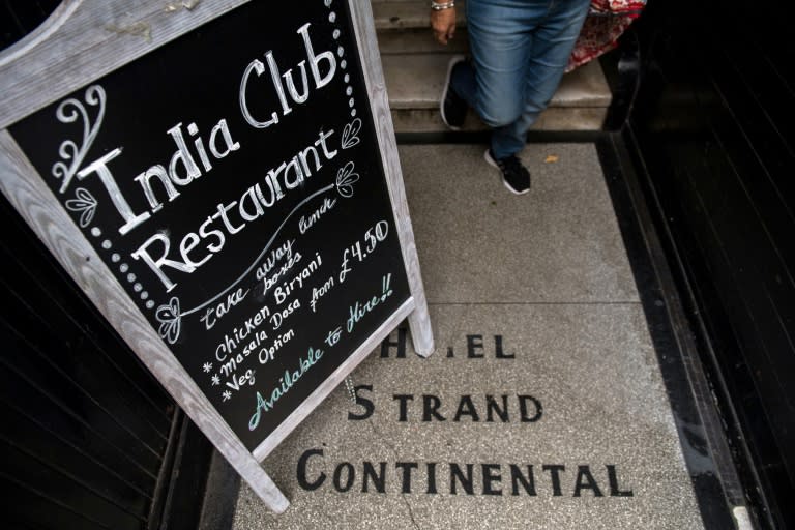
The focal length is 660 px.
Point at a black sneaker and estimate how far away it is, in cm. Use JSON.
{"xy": [452, 98], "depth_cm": 194.1}
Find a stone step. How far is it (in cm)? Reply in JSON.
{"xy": [430, 82], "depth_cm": 202.8}
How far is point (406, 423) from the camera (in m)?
1.490
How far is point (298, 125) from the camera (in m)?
1.085
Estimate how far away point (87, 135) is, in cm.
89.9
